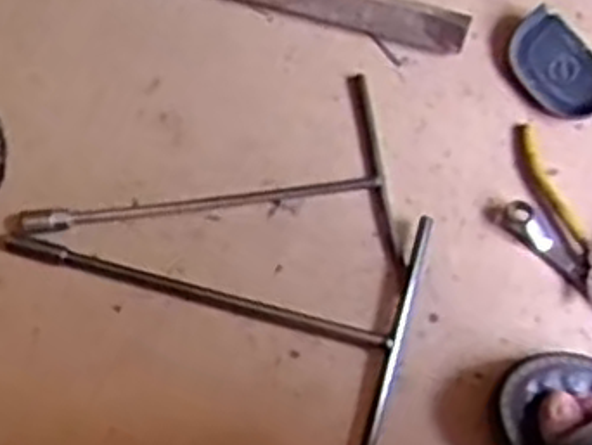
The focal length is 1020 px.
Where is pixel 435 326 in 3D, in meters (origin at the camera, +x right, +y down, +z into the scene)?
(0.104, 0.078, 0.768)

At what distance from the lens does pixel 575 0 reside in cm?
85.6

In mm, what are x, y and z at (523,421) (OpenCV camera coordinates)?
(154, 134, 695)

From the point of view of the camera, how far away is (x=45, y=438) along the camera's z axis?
0.74 metres

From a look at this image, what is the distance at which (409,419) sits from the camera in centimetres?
74.4

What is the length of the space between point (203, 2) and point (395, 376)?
1.121ft

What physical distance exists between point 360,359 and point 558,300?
0.16 metres

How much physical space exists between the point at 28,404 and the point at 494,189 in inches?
15.39

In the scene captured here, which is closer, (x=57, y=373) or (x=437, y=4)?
(x=57, y=373)

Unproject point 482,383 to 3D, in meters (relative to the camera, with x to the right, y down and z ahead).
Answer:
(0.136, 0.118, 0.752)

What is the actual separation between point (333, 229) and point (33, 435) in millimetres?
268

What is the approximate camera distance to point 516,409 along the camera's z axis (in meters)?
0.70

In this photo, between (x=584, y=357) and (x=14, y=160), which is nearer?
(x=584, y=357)

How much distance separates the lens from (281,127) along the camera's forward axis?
804 millimetres

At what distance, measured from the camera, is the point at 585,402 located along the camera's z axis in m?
0.70

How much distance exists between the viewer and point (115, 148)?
0.81 meters

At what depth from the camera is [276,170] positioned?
799mm

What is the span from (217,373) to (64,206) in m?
0.18

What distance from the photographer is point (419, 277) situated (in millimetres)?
775

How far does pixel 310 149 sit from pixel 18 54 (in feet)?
0.84
